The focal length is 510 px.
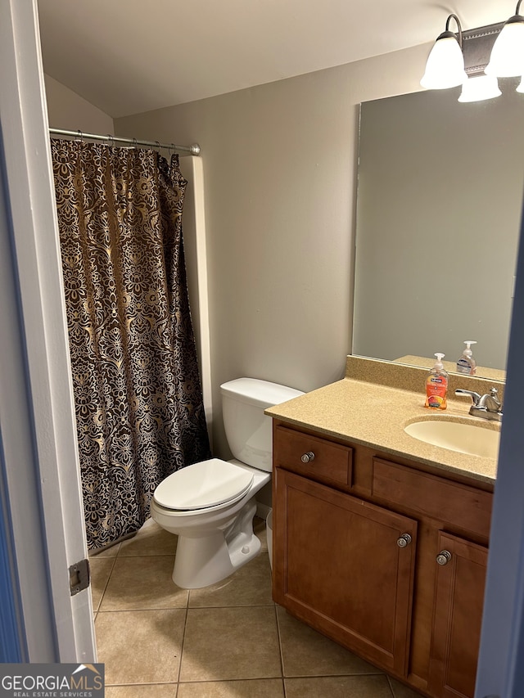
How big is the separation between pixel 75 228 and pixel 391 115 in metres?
1.38

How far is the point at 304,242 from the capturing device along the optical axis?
225 cm

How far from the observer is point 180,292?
2.67 metres

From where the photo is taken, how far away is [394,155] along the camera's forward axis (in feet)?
6.37

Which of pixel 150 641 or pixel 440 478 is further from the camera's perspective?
pixel 150 641

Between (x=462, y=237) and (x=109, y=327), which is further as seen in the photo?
(x=109, y=327)

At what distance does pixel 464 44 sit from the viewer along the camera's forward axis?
1650 millimetres

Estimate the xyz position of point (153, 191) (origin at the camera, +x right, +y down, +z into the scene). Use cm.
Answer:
(-52, -75, 244)

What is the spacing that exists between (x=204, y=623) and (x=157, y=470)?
0.84 m

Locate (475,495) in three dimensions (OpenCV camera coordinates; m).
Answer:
(0.57, 0.39, 1.35)

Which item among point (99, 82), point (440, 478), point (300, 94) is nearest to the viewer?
point (440, 478)

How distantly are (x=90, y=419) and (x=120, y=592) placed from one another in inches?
30.0

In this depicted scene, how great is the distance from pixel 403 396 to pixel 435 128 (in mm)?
987

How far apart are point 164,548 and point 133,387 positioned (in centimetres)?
81

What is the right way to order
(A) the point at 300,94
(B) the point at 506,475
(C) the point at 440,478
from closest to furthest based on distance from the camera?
(B) the point at 506,475 < (C) the point at 440,478 < (A) the point at 300,94

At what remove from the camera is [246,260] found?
251 cm

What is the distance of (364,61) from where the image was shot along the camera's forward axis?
6.27ft

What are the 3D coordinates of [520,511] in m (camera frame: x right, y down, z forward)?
(0.23, 0.14, 0.45)

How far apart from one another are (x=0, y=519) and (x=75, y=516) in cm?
13

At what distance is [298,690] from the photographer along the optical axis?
171 centimetres

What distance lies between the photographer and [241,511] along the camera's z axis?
2.46m

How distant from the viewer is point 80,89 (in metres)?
2.71

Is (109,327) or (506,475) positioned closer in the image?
(506,475)
